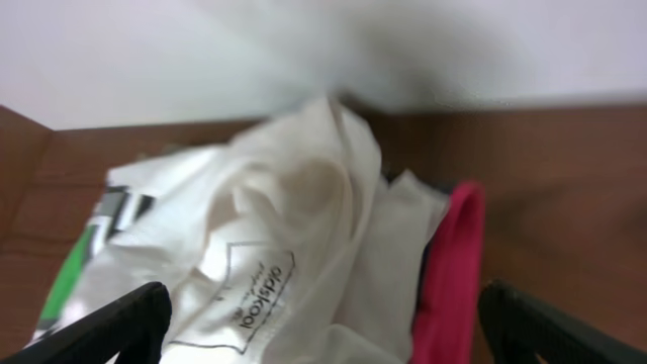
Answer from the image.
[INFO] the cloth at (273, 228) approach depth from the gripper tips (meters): 0.077
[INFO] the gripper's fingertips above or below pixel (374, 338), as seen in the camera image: above
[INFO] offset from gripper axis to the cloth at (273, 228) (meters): left by 0.028 / down by 0.027
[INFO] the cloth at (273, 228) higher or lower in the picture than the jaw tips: higher
